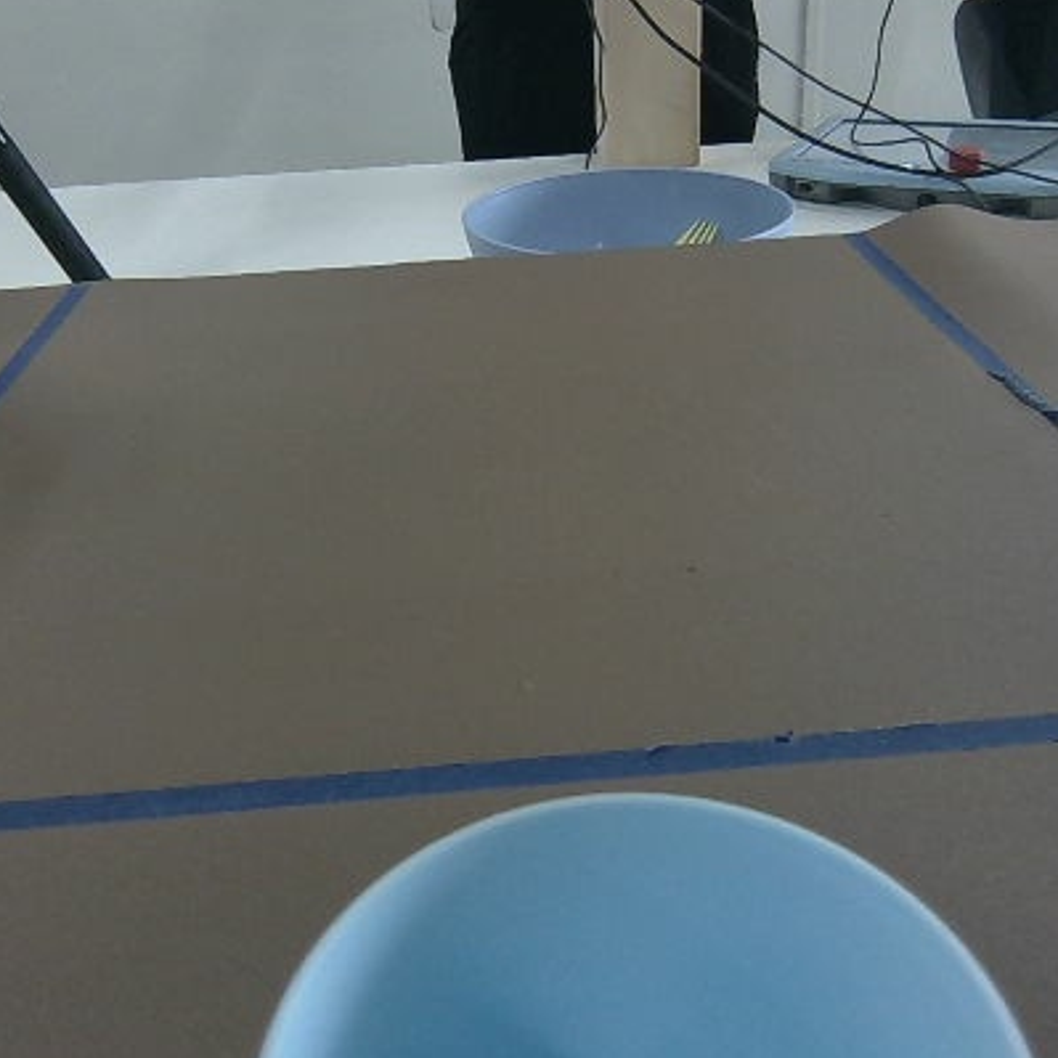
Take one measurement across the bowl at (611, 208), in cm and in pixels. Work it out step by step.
Actual size ≈ 19.5 cm
Edges: (465, 219), (788, 196)
Apparent size = sqrt((788 - 465)^2 + (219 - 196)^2) = 324 px
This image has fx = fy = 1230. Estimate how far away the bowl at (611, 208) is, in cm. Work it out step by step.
Distance from the camera = focal length * actual size / apparent size = 1230 * 19.5 / 324 = 74.0 cm
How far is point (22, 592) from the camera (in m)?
0.366
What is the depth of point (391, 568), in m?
0.368
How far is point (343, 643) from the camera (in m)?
0.336
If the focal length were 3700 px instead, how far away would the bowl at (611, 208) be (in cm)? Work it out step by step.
Distance from the camera = focal length * actual size / apparent size = 3700 * 19.5 / 324 = 222.7 cm
